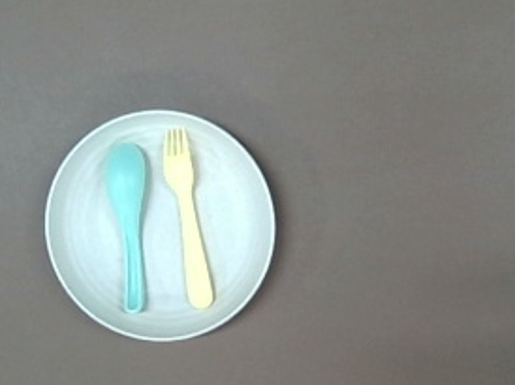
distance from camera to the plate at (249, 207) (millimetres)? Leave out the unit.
641
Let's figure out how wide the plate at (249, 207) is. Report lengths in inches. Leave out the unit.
7.9
